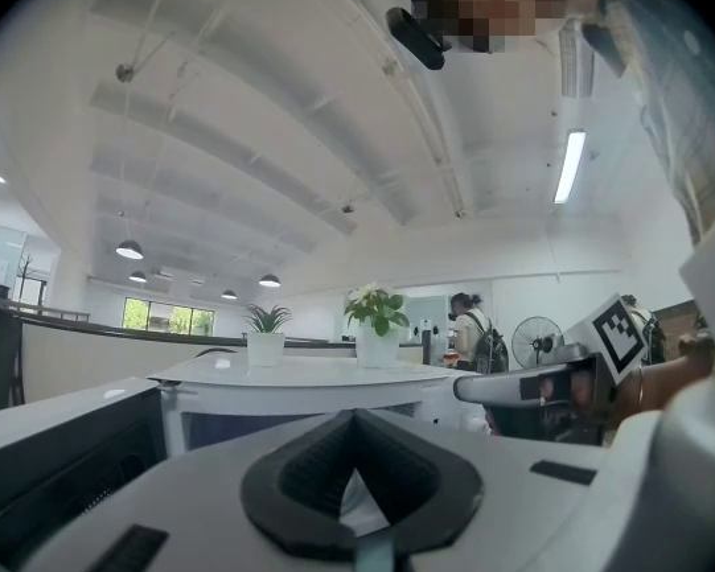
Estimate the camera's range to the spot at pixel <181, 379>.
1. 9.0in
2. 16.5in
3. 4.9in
3
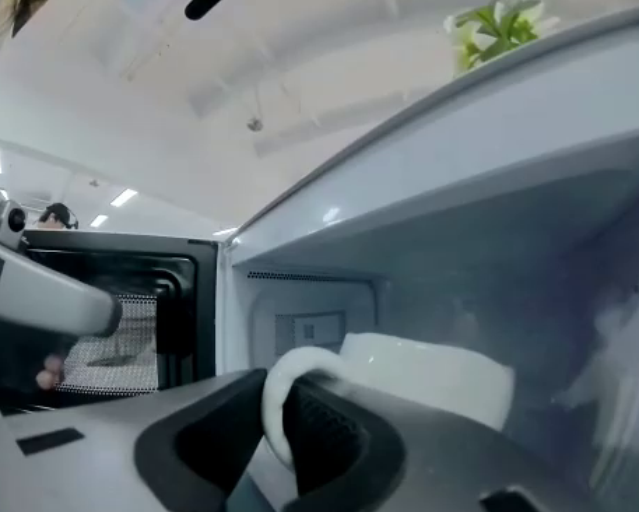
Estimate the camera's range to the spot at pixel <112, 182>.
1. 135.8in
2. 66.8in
2
